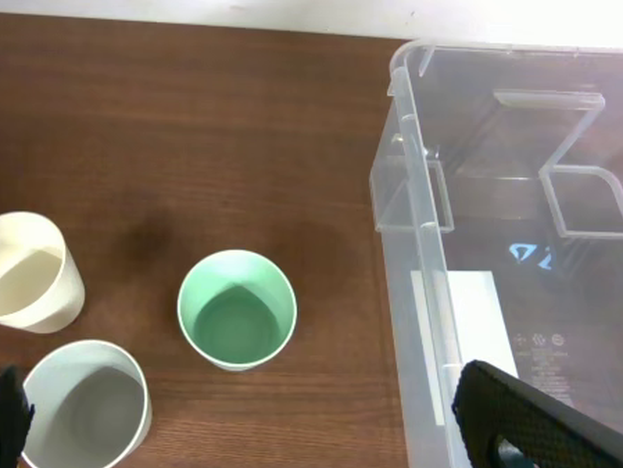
Current distance from fingertips to the white cup at (86, 382), in cm?

27.9 cm

